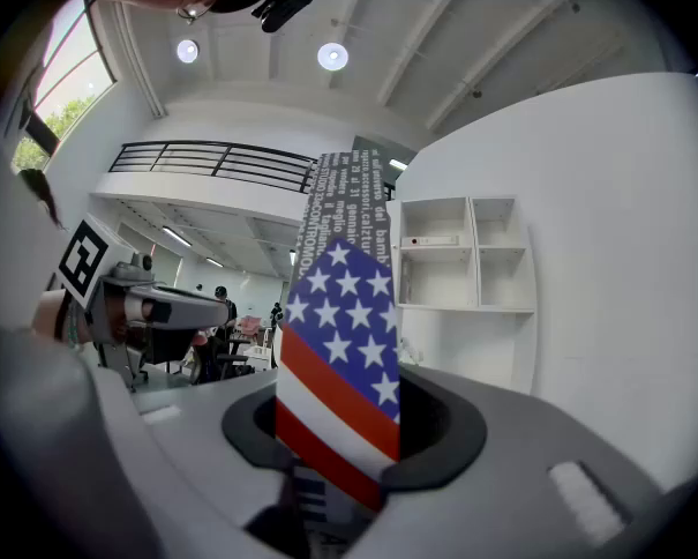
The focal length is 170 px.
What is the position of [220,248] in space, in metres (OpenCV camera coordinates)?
(-3.847, -0.912, 4.566)

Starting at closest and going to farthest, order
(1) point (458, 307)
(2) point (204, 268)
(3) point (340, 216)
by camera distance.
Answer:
(3) point (340, 216)
(1) point (458, 307)
(2) point (204, 268)

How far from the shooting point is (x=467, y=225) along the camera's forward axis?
2.756 ft

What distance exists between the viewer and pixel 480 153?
107.1cm

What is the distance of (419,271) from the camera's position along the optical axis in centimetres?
110.3

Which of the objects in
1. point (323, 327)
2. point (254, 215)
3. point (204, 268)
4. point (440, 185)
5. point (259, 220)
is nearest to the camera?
point (323, 327)

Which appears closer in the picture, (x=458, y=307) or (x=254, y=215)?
(x=458, y=307)

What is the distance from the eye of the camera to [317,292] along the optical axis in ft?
0.243

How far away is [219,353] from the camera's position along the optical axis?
124.3 cm

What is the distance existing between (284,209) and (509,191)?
249.8 centimetres

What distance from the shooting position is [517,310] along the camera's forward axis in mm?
602

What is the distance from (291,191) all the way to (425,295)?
233.2cm

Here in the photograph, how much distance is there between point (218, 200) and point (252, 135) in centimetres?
154.9

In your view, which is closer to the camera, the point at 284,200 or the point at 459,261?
the point at 459,261

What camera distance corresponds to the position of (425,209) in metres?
1.015

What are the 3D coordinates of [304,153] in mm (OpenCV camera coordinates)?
(-817, -2243, 2668)

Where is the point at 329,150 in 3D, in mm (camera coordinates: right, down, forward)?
(-386, -2411, 2834)

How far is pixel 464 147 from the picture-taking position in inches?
51.20

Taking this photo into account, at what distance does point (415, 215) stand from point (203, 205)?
2863 mm

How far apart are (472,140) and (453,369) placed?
80.64 inches

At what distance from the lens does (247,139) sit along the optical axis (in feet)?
7.917

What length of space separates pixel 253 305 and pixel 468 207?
285.83 inches

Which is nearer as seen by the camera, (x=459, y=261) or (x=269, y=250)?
(x=459, y=261)
